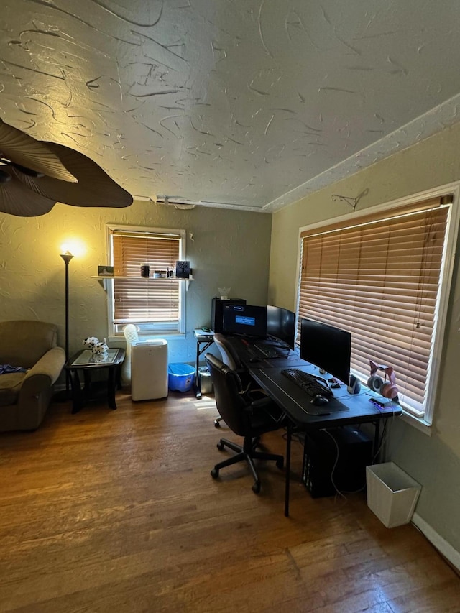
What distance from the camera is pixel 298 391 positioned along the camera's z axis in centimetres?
194

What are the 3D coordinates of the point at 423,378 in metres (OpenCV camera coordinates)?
(1.24, 0.46, 1.71)

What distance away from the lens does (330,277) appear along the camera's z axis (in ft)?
8.55

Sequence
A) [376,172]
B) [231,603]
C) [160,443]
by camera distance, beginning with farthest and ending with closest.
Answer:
[160,443]
[376,172]
[231,603]

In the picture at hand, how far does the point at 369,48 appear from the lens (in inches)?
41.1

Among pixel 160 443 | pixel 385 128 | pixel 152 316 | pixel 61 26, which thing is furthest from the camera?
pixel 152 316

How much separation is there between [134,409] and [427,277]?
304 centimetres

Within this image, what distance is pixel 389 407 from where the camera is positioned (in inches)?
69.1

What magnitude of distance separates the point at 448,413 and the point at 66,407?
354 centimetres

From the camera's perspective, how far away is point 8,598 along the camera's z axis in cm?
127

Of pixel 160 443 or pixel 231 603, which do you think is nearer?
pixel 231 603

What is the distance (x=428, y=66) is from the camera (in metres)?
1.11

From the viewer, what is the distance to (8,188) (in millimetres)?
1394

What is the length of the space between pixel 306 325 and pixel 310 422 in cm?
92

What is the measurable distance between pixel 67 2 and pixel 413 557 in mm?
3006

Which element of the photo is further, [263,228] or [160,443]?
[263,228]

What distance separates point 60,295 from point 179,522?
9.19ft

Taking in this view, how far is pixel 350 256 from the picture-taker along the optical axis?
2.35 meters

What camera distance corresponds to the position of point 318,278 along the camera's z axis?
2809 millimetres

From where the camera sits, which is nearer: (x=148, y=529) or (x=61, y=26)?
(x=61, y=26)

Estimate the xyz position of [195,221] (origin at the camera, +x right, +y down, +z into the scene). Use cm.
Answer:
(-46, -115, 362)

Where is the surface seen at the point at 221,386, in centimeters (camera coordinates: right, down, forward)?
(-6, 59, 196)

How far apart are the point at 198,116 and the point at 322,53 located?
726 mm
